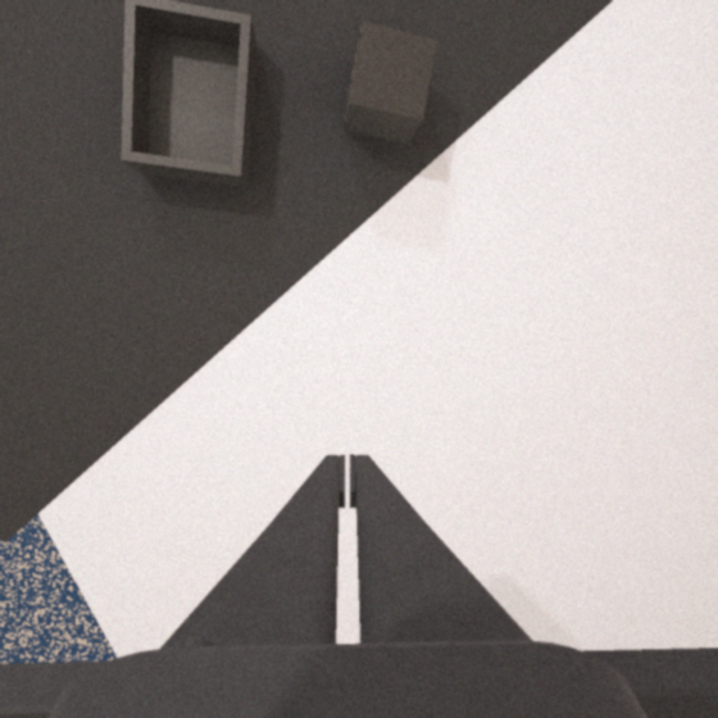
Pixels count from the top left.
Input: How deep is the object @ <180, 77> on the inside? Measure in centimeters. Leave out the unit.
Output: 2.2
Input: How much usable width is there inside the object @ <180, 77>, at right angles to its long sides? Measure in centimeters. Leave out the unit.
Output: 4.5
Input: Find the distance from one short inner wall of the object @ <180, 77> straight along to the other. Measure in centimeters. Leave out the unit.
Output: 6.1
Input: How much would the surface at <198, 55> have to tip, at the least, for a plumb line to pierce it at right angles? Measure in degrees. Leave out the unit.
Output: 0
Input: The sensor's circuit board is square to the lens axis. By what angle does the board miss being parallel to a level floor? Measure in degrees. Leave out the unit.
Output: 11
